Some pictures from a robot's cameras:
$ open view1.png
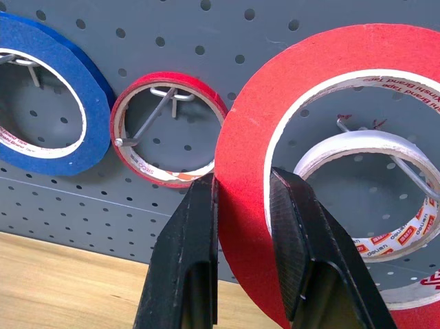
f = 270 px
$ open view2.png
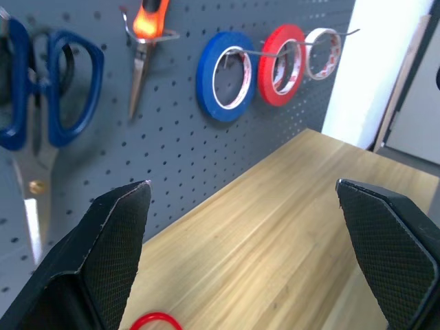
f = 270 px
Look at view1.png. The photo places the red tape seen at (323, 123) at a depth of 17.2 cm.
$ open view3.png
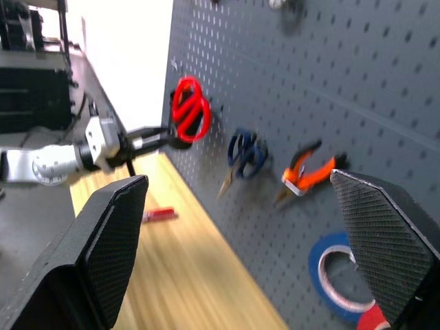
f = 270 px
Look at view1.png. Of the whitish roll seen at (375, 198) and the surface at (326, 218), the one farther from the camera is the whitish roll seen at (375, 198).
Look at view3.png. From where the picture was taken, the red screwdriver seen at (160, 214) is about 65.6 cm away.
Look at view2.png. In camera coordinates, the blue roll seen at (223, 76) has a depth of 35.2 cm.
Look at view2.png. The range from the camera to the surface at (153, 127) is 30.3 cm.
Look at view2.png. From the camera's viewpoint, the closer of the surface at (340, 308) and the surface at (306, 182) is the surface at (340, 308).
